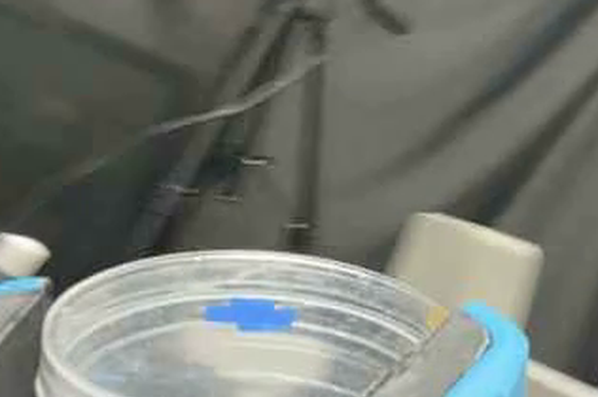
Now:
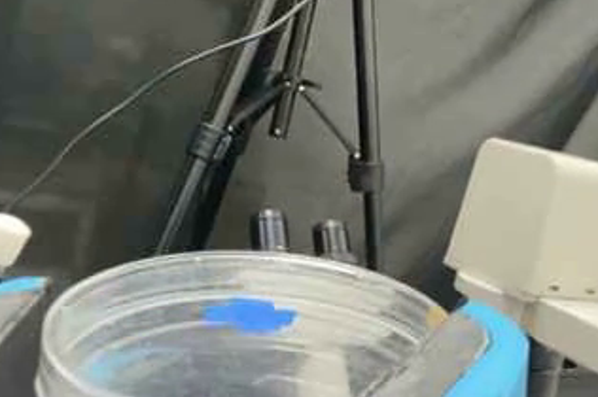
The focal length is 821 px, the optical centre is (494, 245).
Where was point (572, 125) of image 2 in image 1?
[495, 212]
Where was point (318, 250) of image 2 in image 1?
hidden
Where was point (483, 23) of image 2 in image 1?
[420, 123]
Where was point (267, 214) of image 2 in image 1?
hidden
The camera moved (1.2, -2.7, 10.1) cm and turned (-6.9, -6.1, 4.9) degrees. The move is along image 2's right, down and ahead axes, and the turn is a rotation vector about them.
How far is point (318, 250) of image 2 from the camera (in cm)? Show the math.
In image 1: hidden, so can't triangulate
Depth ≈ 64.2 cm
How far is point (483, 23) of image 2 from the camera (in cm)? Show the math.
In image 1: (420, 123)
Lens distortion: small
Corrected for the turn = (420, 123) rotated by (6.9, 6.1, -4.9) degrees = (492, 24)
Parallax in x = 492 - 483 = 9 px, too small to triangulate
Depth ≈ 93.6 cm
